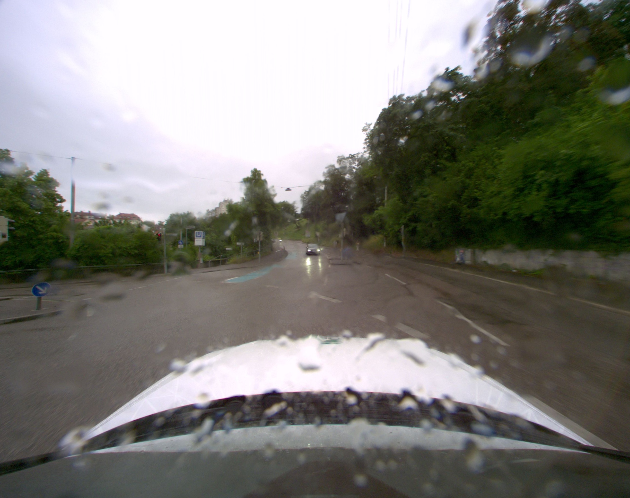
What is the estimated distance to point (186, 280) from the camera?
13.2 metres

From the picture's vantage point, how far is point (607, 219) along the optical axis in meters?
7.64

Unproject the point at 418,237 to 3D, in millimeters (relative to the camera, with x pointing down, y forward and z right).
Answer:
(-966, 23497, 9904)

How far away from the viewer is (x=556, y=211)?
9231 millimetres

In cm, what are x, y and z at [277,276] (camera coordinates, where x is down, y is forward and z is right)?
(151, 1259, -222)

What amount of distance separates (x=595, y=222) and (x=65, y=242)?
3104cm

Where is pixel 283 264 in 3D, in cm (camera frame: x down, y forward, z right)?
(143, 1967, -300)

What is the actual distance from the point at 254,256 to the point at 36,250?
16913 mm

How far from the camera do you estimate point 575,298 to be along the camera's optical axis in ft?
20.6

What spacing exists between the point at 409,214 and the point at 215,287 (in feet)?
65.3

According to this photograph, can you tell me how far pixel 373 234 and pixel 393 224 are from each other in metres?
17.9

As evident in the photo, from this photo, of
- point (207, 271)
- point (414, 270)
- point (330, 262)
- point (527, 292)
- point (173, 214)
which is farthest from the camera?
point (173, 214)

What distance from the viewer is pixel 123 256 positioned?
1901cm

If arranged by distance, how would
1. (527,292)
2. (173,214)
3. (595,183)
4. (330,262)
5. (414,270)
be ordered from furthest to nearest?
1. (173,214)
2. (330,262)
3. (414,270)
4. (595,183)
5. (527,292)

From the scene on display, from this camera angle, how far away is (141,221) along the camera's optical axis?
2084cm

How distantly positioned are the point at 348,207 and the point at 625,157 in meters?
45.1

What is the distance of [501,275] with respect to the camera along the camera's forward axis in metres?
10.7

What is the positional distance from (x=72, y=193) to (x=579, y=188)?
30436 mm

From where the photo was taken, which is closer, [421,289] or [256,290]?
[421,289]

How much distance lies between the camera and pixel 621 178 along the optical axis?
700 cm

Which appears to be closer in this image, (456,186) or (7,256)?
(456,186)

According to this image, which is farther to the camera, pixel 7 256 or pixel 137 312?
pixel 7 256

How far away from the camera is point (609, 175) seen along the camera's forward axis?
6.38m
